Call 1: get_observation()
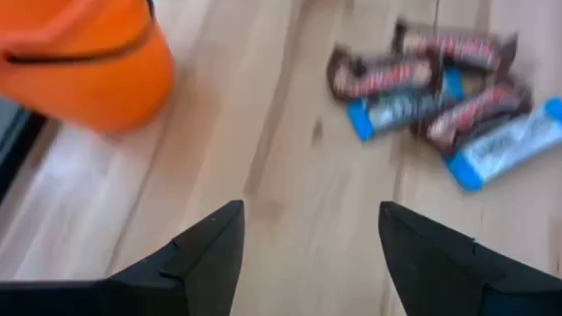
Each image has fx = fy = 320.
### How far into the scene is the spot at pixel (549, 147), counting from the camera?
225 mm

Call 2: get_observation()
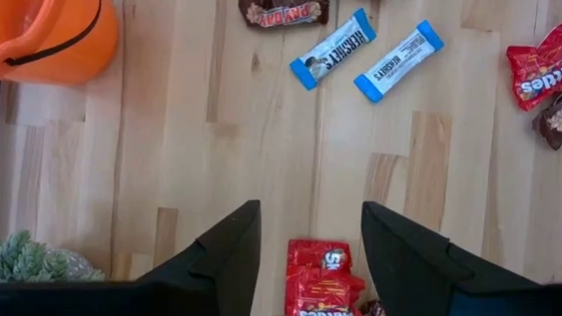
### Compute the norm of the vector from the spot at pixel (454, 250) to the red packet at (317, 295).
278 mm

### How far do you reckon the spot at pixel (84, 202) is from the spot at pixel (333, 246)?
274 mm

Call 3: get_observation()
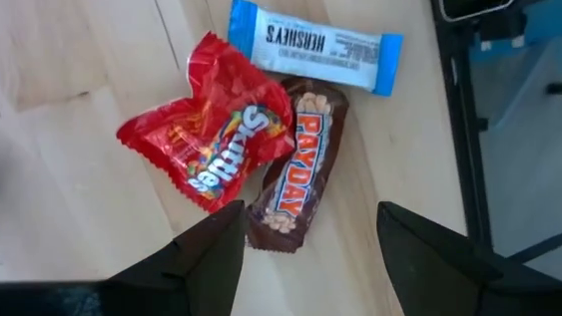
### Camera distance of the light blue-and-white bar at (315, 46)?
169 mm

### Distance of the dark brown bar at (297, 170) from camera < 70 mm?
No

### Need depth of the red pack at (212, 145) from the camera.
154 mm

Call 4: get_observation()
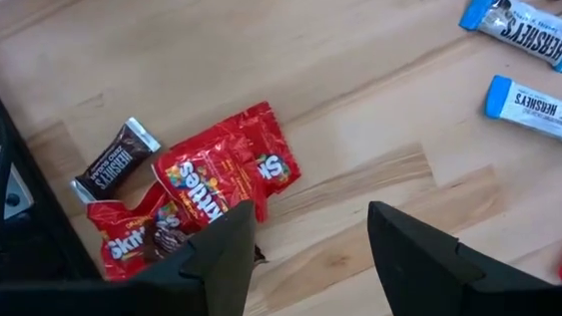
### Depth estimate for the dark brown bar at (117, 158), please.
238 mm

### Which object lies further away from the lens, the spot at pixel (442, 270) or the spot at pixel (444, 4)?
The spot at pixel (444, 4)

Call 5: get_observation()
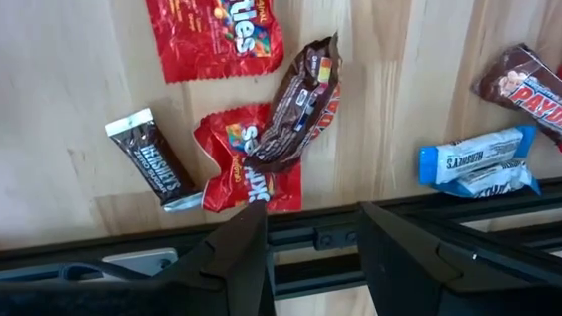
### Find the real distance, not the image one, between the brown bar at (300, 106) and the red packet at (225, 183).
72 mm

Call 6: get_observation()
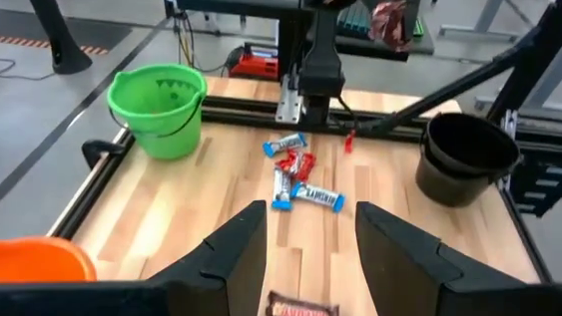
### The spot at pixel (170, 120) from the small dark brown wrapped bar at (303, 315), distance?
354 mm

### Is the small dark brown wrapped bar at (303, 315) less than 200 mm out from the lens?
No

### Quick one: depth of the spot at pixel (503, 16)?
3279 mm

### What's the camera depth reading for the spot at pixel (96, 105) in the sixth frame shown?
2108 mm

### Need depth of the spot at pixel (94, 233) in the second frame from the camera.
351 mm

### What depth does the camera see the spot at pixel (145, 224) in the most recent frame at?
525 mm

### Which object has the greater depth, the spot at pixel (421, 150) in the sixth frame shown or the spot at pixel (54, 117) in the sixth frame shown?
The spot at pixel (54, 117) in the sixth frame shown

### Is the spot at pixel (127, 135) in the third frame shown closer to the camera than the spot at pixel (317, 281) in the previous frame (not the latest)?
Yes

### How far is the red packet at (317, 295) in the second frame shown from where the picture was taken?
323 mm

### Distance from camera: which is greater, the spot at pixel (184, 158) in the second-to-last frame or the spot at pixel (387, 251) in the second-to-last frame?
The spot at pixel (184, 158) in the second-to-last frame

